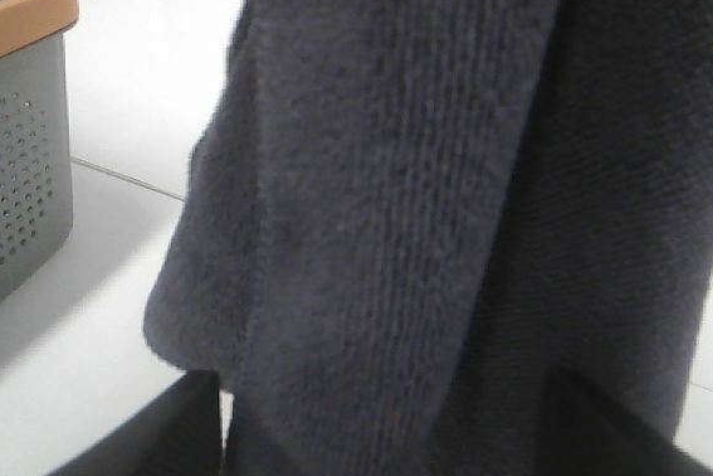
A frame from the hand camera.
Q: need to line up on the perforated basket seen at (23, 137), how much each way
A: Left by 20.7 centimeters / up by 0.0 centimeters.
Q: tcp to the perforated basket along the approach axis, how far
A: Roughly 28.2 centimeters.
